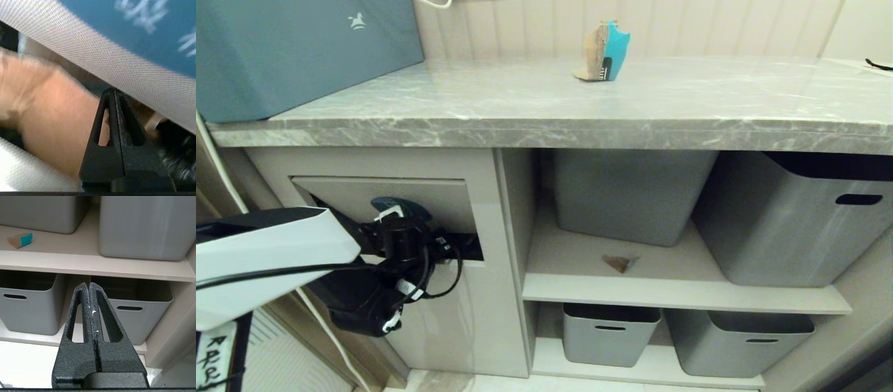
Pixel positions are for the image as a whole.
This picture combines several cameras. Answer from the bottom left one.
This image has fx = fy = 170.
1. How long is the small flat scrap near (21, 240) at its longest point? No need to be exact. Write numbers in words.
Seven centimetres
2. Find the depth of the small flat scrap near (21, 240). No need to be exact. Write numbers in words.
Fifty centimetres
